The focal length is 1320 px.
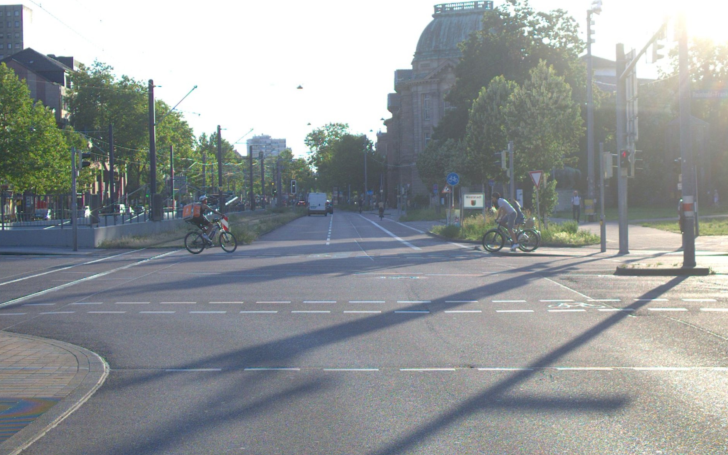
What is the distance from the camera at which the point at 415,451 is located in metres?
8.17

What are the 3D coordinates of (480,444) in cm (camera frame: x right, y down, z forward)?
(74, 137, 840)

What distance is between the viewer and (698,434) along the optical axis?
8758mm

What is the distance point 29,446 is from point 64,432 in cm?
53

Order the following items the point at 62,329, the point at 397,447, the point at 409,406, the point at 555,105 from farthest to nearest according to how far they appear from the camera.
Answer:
the point at 555,105 → the point at 62,329 → the point at 409,406 → the point at 397,447

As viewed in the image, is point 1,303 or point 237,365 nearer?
point 237,365

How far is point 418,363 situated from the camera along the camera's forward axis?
12558 mm

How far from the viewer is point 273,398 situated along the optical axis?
10.2 meters

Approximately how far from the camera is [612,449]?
8302mm

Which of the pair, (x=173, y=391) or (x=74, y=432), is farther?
(x=173, y=391)

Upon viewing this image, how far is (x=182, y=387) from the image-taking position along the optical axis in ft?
35.9

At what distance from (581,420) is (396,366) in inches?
127

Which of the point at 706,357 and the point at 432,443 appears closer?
the point at 432,443

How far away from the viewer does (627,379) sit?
11.5 meters

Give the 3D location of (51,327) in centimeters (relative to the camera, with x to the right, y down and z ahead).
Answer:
(-382, 122, 1614)

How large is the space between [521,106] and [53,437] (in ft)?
159

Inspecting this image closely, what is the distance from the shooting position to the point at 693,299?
66.5 feet

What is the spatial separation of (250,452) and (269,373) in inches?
147

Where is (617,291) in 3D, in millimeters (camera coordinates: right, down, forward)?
(4256, 1063, 22194)

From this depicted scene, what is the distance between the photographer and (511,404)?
10.1 meters

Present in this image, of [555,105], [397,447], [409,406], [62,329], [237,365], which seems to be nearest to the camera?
[397,447]

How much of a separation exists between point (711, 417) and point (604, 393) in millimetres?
1316

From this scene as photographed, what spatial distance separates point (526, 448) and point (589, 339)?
664 cm
